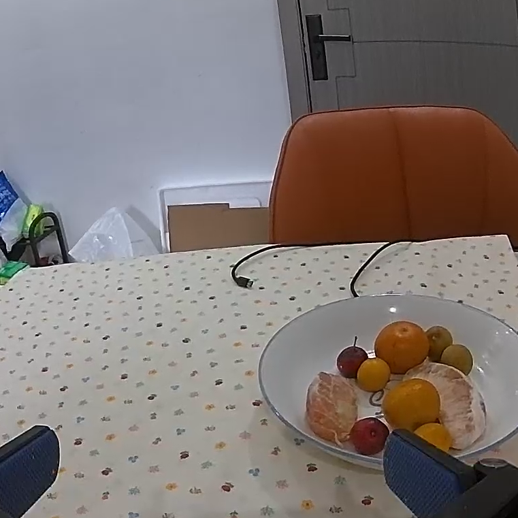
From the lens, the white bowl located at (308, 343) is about 16 in away.
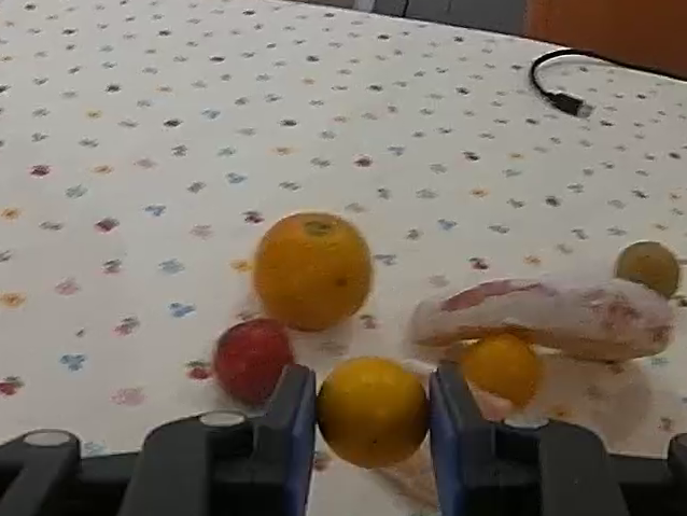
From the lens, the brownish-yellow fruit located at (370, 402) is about 5 in away.
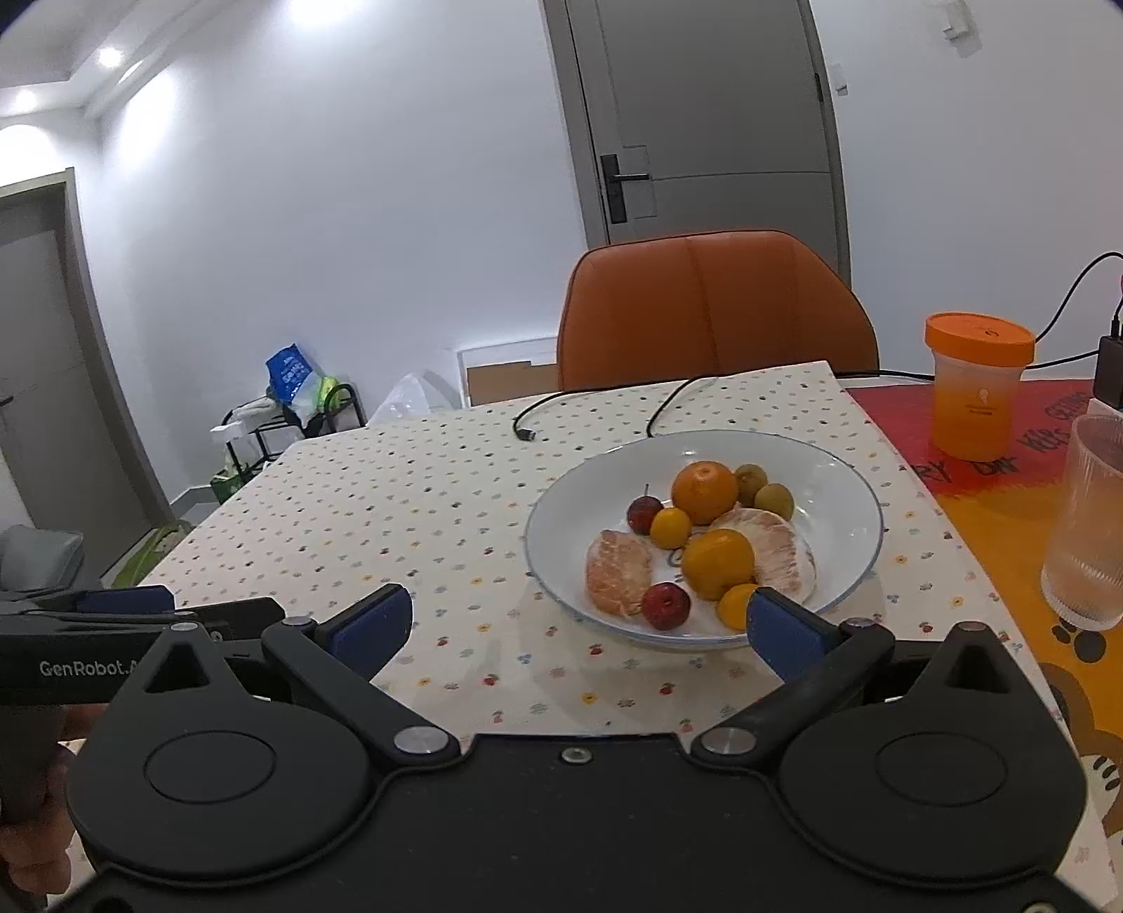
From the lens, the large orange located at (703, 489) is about 13 in away.
